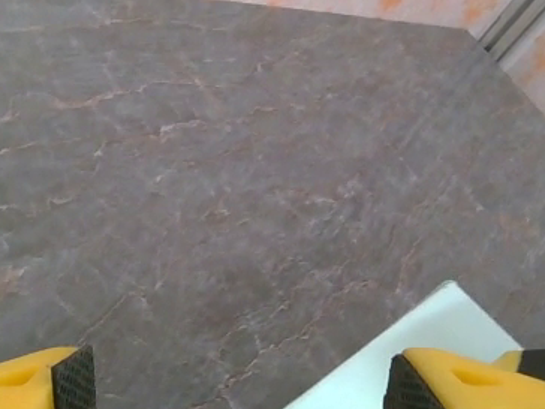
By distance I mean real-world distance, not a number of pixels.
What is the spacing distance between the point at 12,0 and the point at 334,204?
264 millimetres

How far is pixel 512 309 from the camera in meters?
0.43

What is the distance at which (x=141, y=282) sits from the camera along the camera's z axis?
11.92 inches

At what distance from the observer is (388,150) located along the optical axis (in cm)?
48.0

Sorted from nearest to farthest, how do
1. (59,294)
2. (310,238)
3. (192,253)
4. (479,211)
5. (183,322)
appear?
(59,294)
(183,322)
(192,253)
(310,238)
(479,211)

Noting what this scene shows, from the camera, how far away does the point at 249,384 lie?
0.30 meters

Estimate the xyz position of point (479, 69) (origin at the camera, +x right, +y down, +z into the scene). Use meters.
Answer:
(0.233, -0.152, 0.667)

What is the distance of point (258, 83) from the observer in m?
0.46

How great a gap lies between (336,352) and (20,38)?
278 millimetres

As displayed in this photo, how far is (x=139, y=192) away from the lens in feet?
1.11

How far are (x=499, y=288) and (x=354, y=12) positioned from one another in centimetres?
32.3

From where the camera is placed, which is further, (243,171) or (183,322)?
(243,171)

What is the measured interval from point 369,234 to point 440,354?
0.32 metres

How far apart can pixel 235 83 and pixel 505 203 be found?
0.25 meters

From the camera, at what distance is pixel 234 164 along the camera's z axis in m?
0.39

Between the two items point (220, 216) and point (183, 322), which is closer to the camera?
point (183, 322)

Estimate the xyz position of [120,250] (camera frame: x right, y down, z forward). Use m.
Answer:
(-0.080, 0.024, 0.308)

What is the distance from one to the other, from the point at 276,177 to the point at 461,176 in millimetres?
190

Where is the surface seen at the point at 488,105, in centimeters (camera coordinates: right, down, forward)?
(22.3, -10.3, 61.7)

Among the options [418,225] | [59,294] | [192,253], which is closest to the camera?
[59,294]

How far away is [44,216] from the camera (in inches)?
11.78

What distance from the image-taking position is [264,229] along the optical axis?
1.196 ft

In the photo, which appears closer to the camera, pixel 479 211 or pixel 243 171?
pixel 243 171
